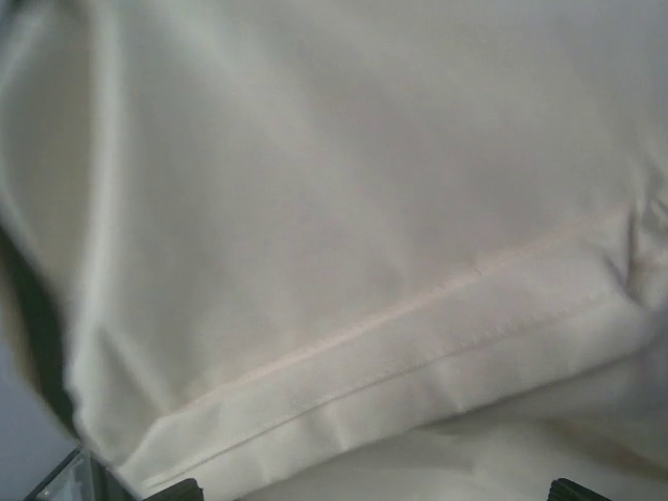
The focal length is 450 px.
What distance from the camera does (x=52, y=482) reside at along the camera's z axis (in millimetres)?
666

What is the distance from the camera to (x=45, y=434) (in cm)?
67.4

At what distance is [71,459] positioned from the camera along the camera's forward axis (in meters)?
0.677

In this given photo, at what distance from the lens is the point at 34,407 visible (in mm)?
657

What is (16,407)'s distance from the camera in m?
0.645

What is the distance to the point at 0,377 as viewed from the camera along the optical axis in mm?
626
